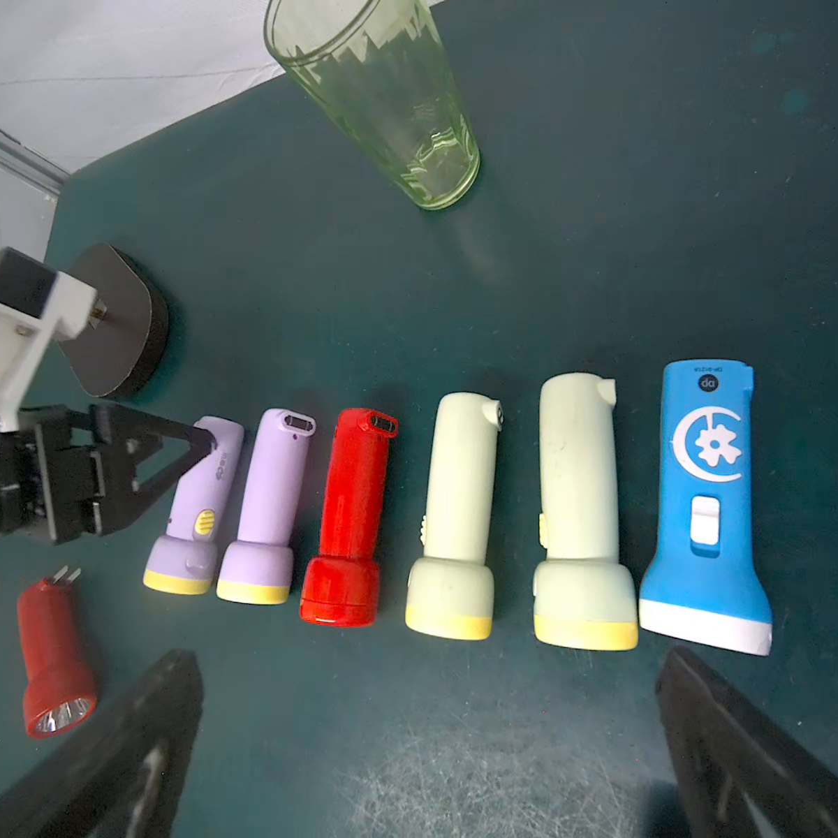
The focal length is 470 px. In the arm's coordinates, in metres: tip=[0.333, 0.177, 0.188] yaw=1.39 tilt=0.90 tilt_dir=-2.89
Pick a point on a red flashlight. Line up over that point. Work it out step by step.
Red flashlight: pixel (337, 583)
Spot straight below the gripper: (561, 628)
Error right in the image ≈ -0.126 m
Error up in the image ≈ 0.017 m
Image right, in the arm's axes = (cos(yaw), sin(yaw)) = (cos(1.39), sin(1.39)) = (0.180, 0.984)
Image up, in the arm's axes = (-sin(yaw), cos(yaw)) = (-0.984, 0.180)
Move = error right × image right + error up × image up = -0.126 × (0.180, 0.984) + 0.017 × (-0.984, 0.180) = (-0.039, -0.121) m
Goal = tip + move = (0.333, 0.177) + (-0.039, -0.121) = (0.294, 0.056) m
Length of the move = √((-0.039)² + (-0.121)²) = 0.127 m
Lined up before moving (within 0.02 m)? 0.127 ≥ 0.02, so no
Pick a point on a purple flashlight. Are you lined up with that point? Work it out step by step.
Purple flashlight: pixel (258, 560)
Spot straight below the gripper: (561, 628)
Error right in the image ≈ -0.193 m
Error up in the image ≈ 0.029 m
Image right, in the arm's axes = (cos(yaw), sin(yaw)) = (cos(1.39), sin(1.39)) = (0.180, 0.984)
Image up, in the arm's axes = (-sin(yaw), cos(yaw)) = (-0.984, 0.180)
Move = error right × image right + error up × image up = -0.193 × (0.180, 0.984) + 0.029 × (-0.984, 0.180) = (-0.063, -0.185) m
Goal = tip + move = (0.333, 0.177) + (-0.063, -0.185) = (0.270, -0.008) m
Length of the move = √((-0.063)² + (-0.185)²) = 0.195 m
Lined up (within 0.02 m)? 0.195 ≥ 0.02, so no
